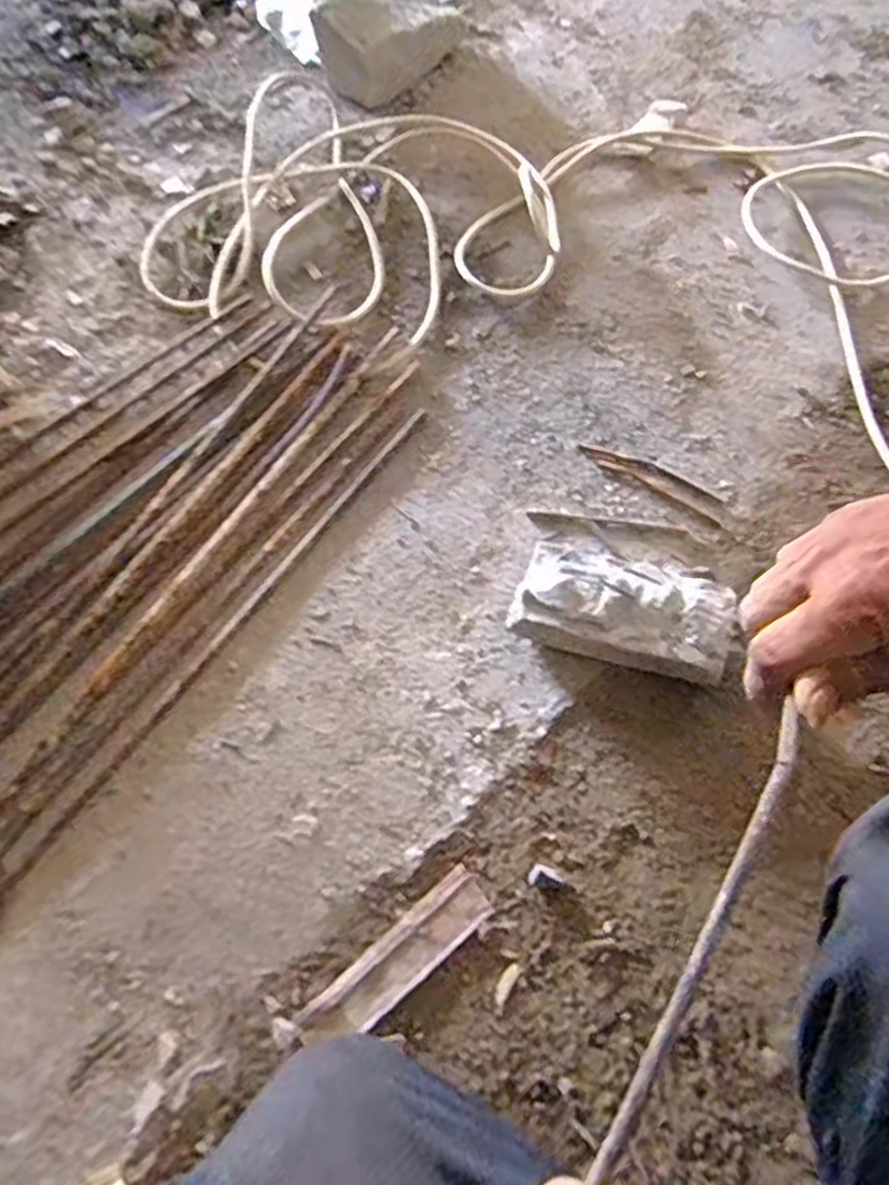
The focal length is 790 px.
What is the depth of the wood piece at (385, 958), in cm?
59.3
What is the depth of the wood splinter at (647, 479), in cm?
78.5
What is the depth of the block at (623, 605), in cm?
68.8
